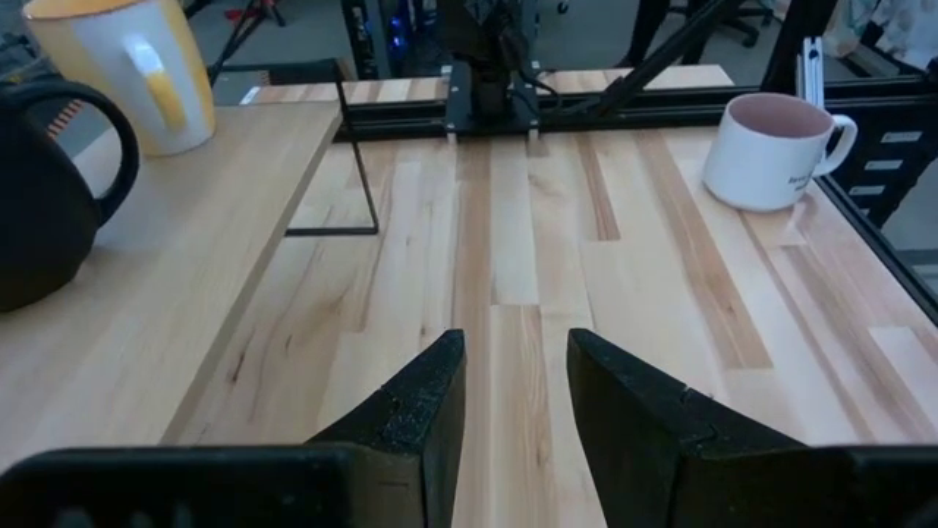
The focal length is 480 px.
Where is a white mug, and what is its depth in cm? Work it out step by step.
Position in the image: (767, 159)
Opposite edges: (758, 211), (800, 98)
Size in the image = sqrt((800 - 758)^2 + (211 - 98)^2) = 121 px
Physical size ≈ 12.5 cm
Depth = focal length * physical size / size in the image = 480 * 12.5 / 121 = 49.6 cm
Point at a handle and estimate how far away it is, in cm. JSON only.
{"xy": [40, 90], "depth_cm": 23.6}
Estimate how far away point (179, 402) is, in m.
0.211
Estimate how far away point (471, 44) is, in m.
0.551
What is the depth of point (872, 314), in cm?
39.5
